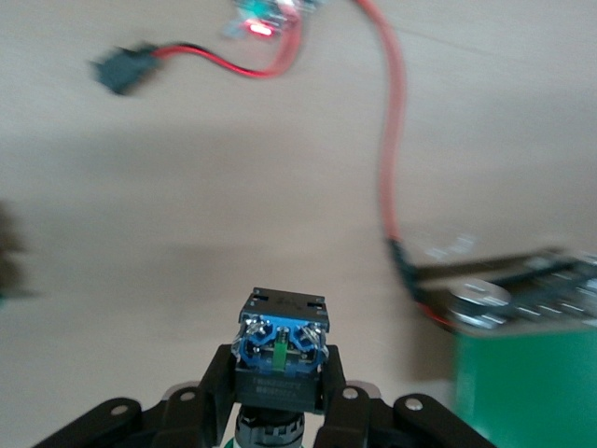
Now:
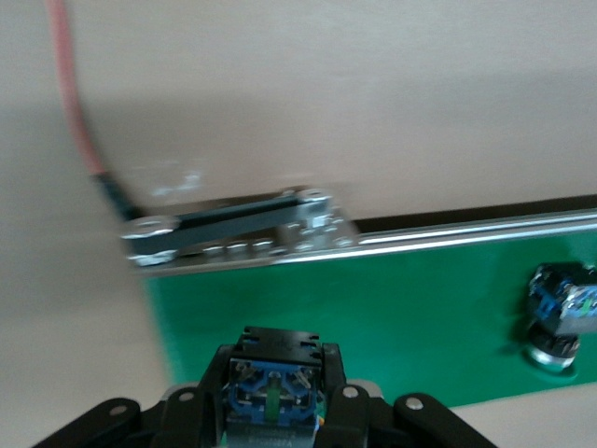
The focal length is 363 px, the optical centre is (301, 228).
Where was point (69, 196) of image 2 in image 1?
[357, 255]
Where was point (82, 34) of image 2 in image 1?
[407, 120]
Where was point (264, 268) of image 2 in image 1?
[576, 334]
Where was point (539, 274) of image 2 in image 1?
out of view
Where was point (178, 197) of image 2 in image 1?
[448, 256]
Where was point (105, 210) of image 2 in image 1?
[384, 267]
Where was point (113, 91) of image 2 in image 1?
[418, 166]
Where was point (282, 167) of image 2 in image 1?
[544, 230]
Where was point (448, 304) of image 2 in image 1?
out of view
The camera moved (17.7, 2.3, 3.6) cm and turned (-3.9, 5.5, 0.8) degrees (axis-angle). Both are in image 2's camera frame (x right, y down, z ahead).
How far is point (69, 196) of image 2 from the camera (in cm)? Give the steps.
Same point in image 1: (357, 255)
Lens distortion: small
Corrected for the turn = (357, 255) rotated by (3.9, -5.5, -0.8) degrees = (322, 230)
Disparity in x = 322 - 69 = 253 px
Pixels from centre = 322 - 301 = 21 px
Depth = (focal length · move right - pixels from centre · move ahead) / disparity = (363 · 17.7 - 21 · 3.6) / 253 = (6425.1 - 75.6) / 253 = 6349.5 / 253 = 25.1 cm
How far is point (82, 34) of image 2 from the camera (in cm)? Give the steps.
Same point in image 1: (407, 120)
Lens distortion: small
Corrected for the turn = (407, 120) rotated by (3.9, -5.5, -0.8) degrees = (370, 94)
Disparity in x = 370 - 82 = 288 px
Pixels from centre = 370 - 301 = 69 px
Depth = (focal length · move right - pixels from centre · move ahead) / disparity = (363 · 17.7 - 69 · 3.6) / 288 = (6425.1 - 248.4) / 288 = 6176.7 / 288 = 21.4 cm
